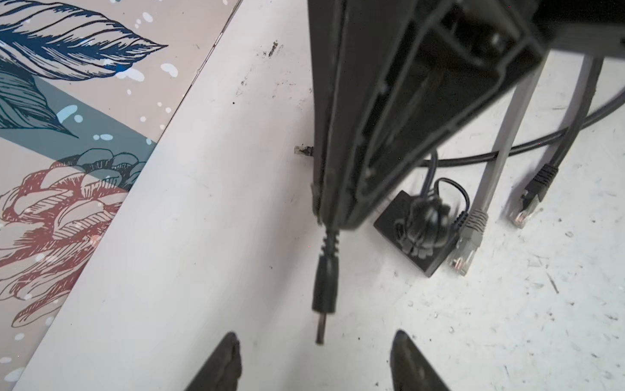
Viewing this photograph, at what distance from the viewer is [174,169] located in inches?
16.12

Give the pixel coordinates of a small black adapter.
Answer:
[415,234]

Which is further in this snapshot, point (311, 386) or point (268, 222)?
point (268, 222)

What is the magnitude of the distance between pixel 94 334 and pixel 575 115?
0.52m

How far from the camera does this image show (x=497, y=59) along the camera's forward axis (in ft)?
0.26

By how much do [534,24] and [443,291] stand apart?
0.17m

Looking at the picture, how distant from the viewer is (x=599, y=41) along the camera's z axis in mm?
70

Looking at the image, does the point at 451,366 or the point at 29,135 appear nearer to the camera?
the point at 451,366

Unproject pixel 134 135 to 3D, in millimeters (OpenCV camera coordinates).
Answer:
(-292, -92, 467)

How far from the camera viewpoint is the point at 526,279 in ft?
0.62

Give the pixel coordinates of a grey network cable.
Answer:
(465, 248)

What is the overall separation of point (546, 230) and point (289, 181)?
0.702ft

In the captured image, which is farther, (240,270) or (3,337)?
(3,337)

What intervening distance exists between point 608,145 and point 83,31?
58.0cm

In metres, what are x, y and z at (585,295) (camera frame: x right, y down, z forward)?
(0.161, 0.055, 0.175)

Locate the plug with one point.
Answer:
(326, 279)

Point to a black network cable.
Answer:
(531,203)

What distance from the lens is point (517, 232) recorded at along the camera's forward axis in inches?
7.88

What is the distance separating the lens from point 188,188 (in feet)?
1.24

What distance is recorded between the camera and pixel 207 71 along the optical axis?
0.46 m

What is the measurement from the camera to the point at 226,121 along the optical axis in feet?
1.29
